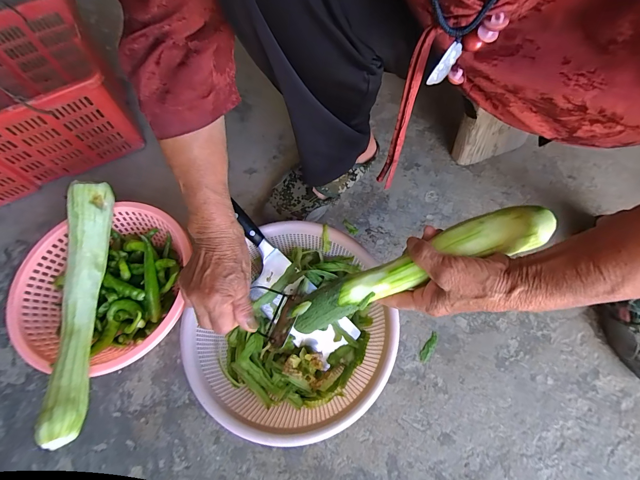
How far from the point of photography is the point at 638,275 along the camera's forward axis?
0.224 metres

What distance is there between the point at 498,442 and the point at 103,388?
564mm

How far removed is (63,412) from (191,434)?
0.538 feet

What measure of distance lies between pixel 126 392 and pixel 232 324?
0.251 metres

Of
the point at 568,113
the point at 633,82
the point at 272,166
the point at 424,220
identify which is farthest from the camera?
the point at 272,166

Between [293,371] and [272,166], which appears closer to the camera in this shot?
[293,371]

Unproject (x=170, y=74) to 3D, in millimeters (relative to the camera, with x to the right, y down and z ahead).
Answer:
(-139, -154, 286)

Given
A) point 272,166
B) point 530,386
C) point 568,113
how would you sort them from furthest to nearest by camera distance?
point 272,166 > point 530,386 > point 568,113

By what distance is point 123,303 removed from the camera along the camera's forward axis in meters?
0.432

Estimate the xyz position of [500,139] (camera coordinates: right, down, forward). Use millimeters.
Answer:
(334, -187, 570)

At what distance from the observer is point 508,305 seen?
0.269 metres

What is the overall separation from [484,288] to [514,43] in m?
0.186

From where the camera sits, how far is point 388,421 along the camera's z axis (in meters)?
0.429

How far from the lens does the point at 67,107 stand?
0.486 meters

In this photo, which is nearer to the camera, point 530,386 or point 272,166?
point 530,386

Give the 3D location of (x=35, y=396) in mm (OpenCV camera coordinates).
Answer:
(-421, 232, 456)

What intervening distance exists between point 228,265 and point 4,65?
66.6 centimetres

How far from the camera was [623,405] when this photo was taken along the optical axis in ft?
1.408

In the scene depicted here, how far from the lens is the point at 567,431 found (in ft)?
1.368

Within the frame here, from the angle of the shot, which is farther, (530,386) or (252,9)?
(530,386)

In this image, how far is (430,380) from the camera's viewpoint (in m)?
0.447

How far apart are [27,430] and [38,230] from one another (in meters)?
0.340

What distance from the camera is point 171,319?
1.331 feet
